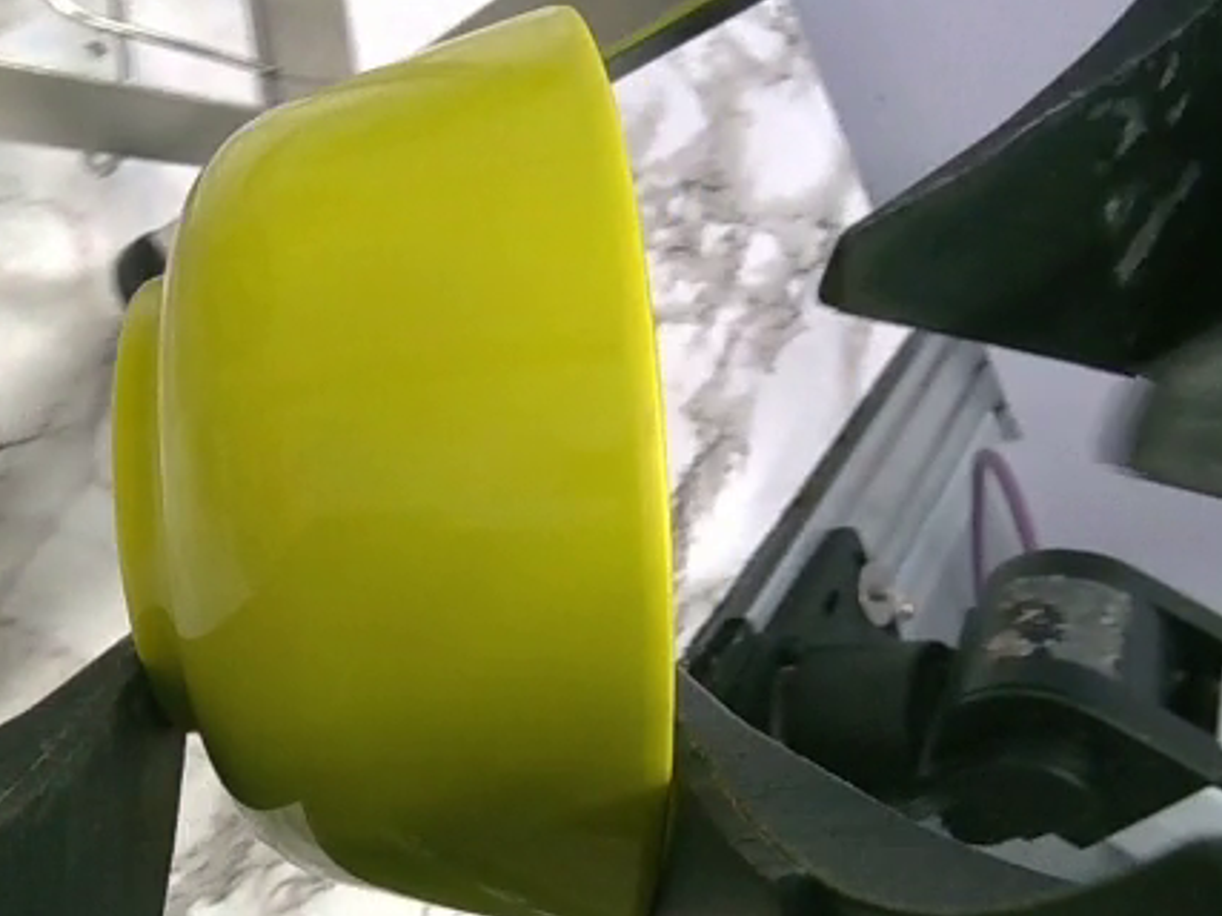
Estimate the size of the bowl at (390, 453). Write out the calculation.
Real size: about 8.4 cm
Edge pixels: (374, 71), (408, 895)
Size in pixels = sqrt((408 - 374)^2 + (895 - 71)^2) = 825 px
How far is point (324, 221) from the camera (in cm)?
10.2
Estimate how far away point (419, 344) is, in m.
0.096
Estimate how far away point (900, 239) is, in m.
0.195
